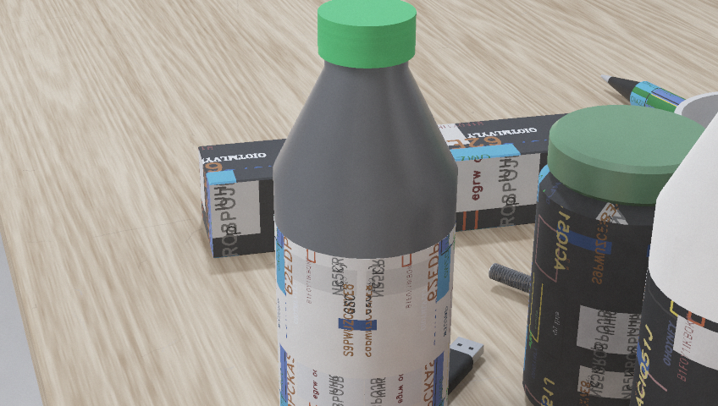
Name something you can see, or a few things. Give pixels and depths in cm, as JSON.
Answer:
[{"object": "jar", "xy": [596, 249], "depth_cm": 42.0}]

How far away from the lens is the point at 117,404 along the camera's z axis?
1.565 ft

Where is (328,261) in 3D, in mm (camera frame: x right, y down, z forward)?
(-9, 18, 376)

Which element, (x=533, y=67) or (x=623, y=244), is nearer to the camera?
(x=623, y=244)

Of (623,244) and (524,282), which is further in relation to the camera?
(524,282)

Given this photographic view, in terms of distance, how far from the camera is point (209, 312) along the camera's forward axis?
0.54 meters

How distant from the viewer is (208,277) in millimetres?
566

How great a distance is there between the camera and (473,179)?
596mm

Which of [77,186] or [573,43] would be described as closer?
[77,186]

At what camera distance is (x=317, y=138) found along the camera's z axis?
37.0cm

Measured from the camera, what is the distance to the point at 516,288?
0.55 meters

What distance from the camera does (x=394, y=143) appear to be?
367 mm

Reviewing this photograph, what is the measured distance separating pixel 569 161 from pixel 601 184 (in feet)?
0.05

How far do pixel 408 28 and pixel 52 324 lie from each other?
246 millimetres

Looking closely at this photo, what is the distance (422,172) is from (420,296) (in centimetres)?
4.2

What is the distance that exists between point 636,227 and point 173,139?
361mm

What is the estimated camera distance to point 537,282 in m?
0.45

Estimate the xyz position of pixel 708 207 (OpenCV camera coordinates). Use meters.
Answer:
(0.091, 0.001, 0.316)
